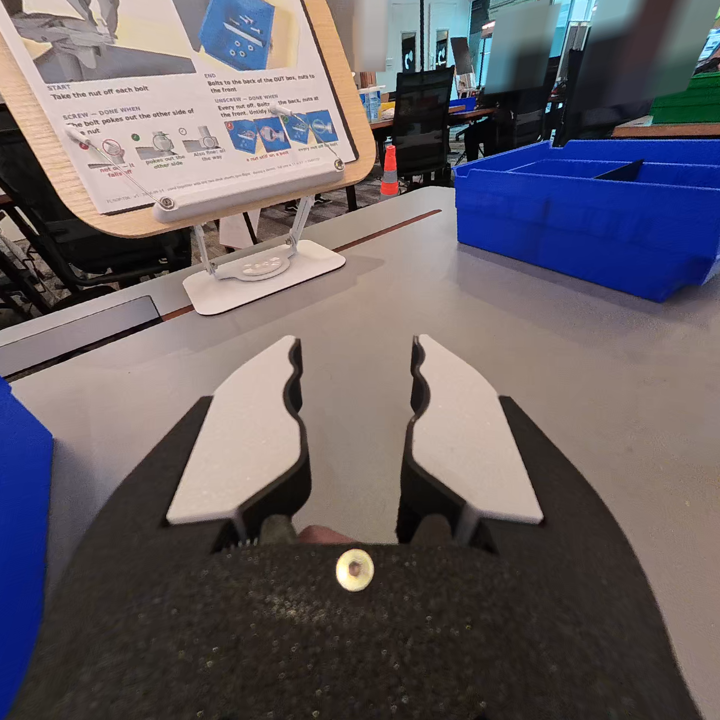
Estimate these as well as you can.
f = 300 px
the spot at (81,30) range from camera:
10 inches.
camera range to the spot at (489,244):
17 inches.
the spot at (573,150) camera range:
18 inches.
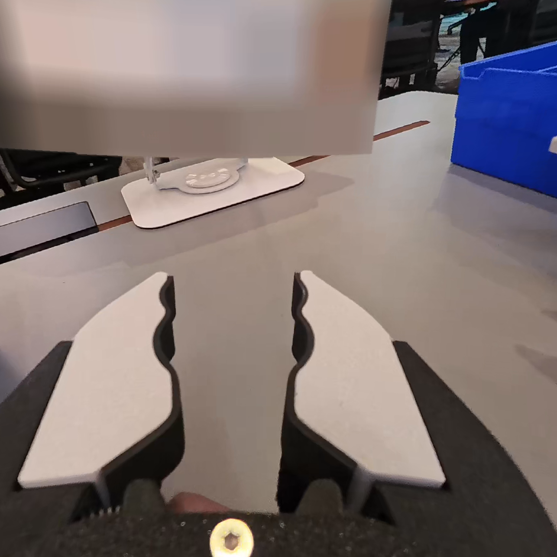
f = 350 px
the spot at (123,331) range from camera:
4 inches.
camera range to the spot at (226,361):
9 inches.
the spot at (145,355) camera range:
3 inches.
